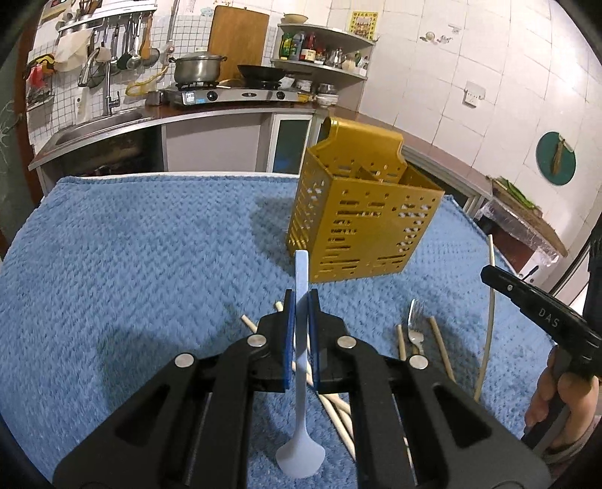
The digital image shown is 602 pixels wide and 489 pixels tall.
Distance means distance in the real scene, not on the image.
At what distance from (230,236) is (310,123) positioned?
1.270 m

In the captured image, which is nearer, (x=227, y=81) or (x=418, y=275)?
(x=418, y=275)

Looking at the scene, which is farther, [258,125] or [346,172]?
[258,125]

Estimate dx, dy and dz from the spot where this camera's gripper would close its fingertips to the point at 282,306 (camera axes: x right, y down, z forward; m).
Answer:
(-0.018, 0.031, 0.093)

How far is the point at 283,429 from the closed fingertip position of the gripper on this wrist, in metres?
0.115

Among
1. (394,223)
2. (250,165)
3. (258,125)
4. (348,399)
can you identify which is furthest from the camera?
(250,165)

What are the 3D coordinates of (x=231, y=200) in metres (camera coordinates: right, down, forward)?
(-0.109, -0.063, 0.355)

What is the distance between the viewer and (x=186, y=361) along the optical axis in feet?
0.212

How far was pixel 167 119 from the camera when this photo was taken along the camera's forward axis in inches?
28.68

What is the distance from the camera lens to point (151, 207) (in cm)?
30.4

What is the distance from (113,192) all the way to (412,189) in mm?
459

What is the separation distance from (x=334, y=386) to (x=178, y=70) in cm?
129.2

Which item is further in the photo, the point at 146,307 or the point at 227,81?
the point at 227,81

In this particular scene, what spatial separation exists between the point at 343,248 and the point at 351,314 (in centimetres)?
7.3

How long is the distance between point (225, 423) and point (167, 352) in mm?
165

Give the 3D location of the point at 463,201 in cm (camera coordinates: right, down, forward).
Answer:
(77.7, -18.5, 90.1)

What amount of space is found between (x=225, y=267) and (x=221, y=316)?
64 mm

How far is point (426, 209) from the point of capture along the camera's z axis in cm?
23.6

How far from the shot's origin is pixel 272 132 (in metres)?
1.176

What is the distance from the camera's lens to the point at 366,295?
0.263m

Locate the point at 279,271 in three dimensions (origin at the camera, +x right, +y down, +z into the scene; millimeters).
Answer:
(-25, 37, 265)

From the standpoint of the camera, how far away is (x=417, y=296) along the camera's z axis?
0.277 meters

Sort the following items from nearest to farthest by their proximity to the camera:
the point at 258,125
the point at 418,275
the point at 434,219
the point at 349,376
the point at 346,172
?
1. the point at 349,376
2. the point at 346,172
3. the point at 418,275
4. the point at 434,219
5. the point at 258,125

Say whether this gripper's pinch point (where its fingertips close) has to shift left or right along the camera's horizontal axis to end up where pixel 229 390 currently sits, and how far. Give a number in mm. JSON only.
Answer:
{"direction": "left", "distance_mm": 20}

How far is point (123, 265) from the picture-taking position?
8.48 inches

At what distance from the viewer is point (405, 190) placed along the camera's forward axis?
20.6cm

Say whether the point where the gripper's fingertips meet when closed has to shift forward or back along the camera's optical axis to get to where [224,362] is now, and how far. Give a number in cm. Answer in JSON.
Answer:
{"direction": "back", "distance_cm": 6.4}
